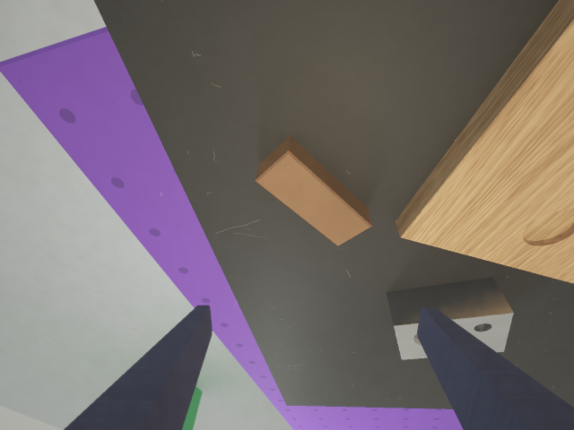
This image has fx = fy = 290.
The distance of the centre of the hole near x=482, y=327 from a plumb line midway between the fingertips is 7 inches.
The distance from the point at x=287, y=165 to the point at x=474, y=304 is 8 inches.
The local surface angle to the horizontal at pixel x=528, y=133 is 0 deg.
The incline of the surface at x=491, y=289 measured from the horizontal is 90 deg.
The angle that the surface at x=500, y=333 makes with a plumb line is 90 deg.
